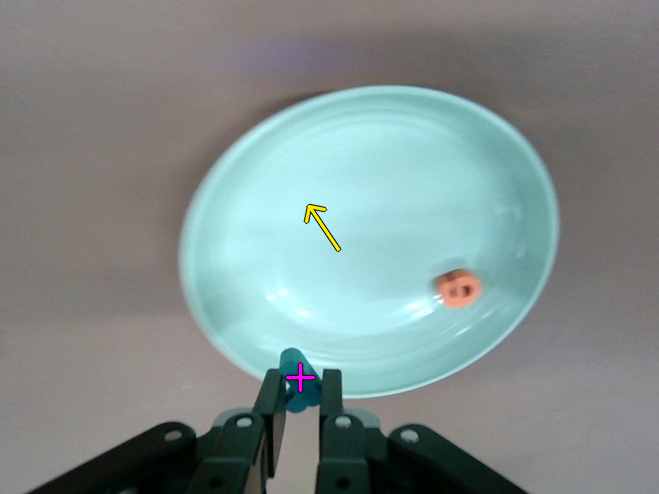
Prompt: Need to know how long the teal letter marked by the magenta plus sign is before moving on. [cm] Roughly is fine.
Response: My estimate is 2 cm.

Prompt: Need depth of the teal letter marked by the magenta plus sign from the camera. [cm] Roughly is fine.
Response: It's roughly 15 cm from the lens.

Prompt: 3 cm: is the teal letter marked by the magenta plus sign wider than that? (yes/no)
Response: no

